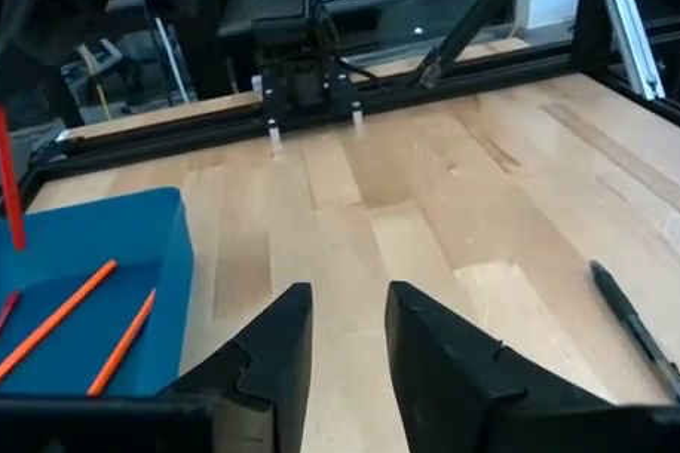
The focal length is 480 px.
[request] Scanning the gripper left-to-right across the camera view, does it line up with the black pen at x=665, y=370 before or after crossing where it is now?
[reply] After
[request] In the camera image, is it false that the orange pencil at x=58, y=315 isn't on the black pen at x=665, y=370's right?
[reply] No
[request] From the camera's view, to sweep the orange pencil at x=58, y=315 away from the gripper, do you sweep to the right?
[reply] No
